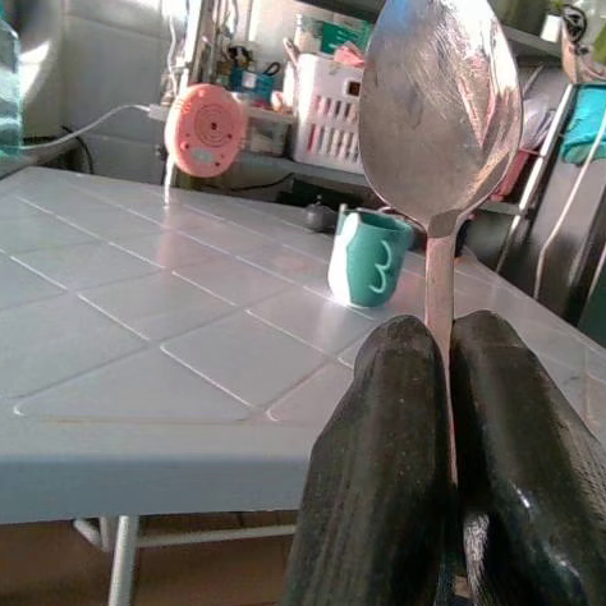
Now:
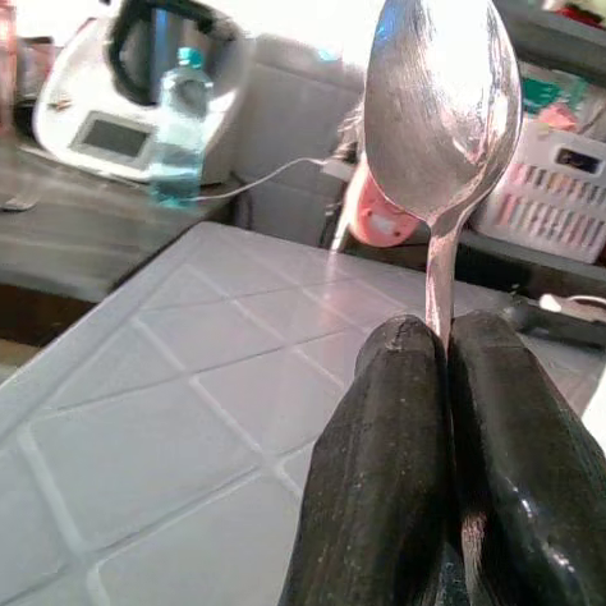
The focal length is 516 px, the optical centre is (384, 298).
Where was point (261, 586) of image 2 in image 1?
[56, 339]
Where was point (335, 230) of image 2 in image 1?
[165, 167]
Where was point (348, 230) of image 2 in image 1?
[175, 165]
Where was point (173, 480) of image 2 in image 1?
out of view
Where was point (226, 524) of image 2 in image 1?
[34, 318]
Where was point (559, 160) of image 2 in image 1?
[350, 92]
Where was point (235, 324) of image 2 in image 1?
[57, 229]
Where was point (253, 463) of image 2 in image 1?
[60, 294]
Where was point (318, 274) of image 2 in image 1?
[145, 200]
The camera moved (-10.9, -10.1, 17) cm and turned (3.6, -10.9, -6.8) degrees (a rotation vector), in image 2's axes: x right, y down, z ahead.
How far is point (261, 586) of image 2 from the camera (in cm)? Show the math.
Match in image 1: (56, 339)
Lens distortion: small
Corrected for the turn = (56, 339) rotated by (-3.6, 10.9, 6.8) degrees = (175, 336)
Parallax in y = 336 - 586 = -250 px
Pixels from centre = 336 - 298 = 38 px
Depth = (focal length * move down - pixels from centre * move ahead) / parallax = (516 * (-10.1) - 38 * 17) / (-250) = (-5211.6 - 646) / (-250) = -5857.6 / (-250) = 23.4 cm
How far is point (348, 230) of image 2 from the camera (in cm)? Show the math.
Match in image 1: (175, 165)
Lens distortion: small
Corrected for the turn = (175, 165) rotated by (-3.6, 10.9, 6.8) degrees = (298, 189)
Parallax in x = 298 - 348 = -50 px
Pixels from centre = 298 - 384 = -86 px
Depth = (focal length * move right - pixels from centre * move ahead) / parallax = (516 * (-10.9) - (-86) * 17) / (-50) = (-5624.4 - (-1462)) / (-50) = -4162.4 / (-50) = 83.2 cm
